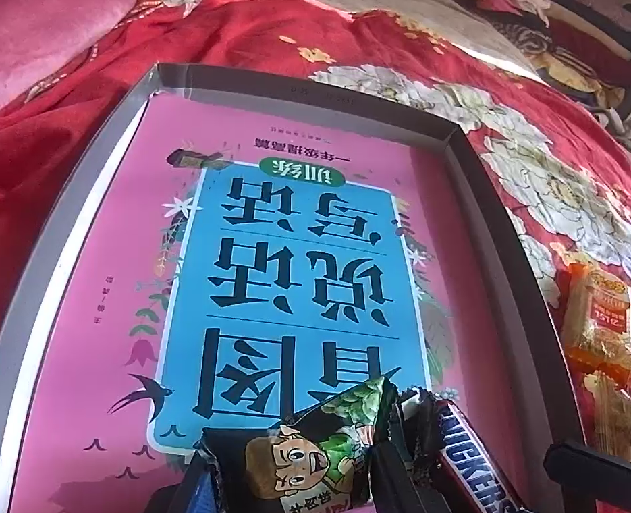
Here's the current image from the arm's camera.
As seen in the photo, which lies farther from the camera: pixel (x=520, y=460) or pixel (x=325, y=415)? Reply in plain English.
It's pixel (x=520, y=460).

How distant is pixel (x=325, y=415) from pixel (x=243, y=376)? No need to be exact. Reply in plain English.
Roughly 5 cm.

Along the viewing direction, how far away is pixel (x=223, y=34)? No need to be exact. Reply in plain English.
It's roughly 37 cm from the lens.

